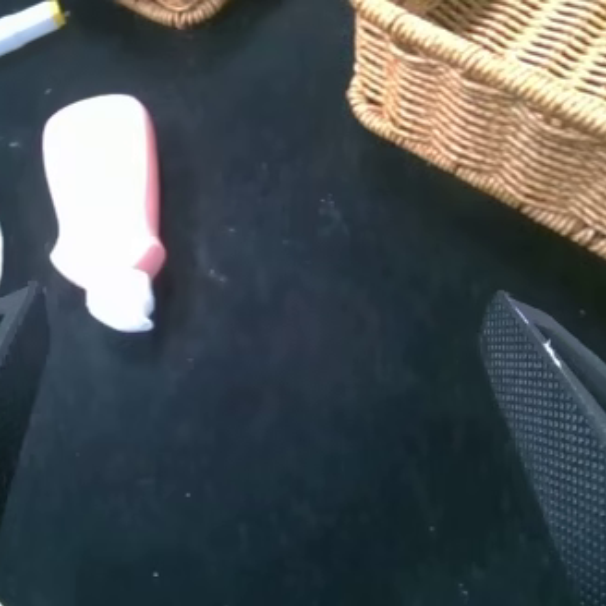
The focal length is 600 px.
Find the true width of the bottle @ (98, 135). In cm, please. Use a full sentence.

From the image, the width of the bottle @ (98, 135) is estimated at 4.7 cm.

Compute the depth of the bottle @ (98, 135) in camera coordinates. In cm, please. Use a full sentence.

In this image, the depth of the bottle @ (98, 135) is roughly 28.2 cm.

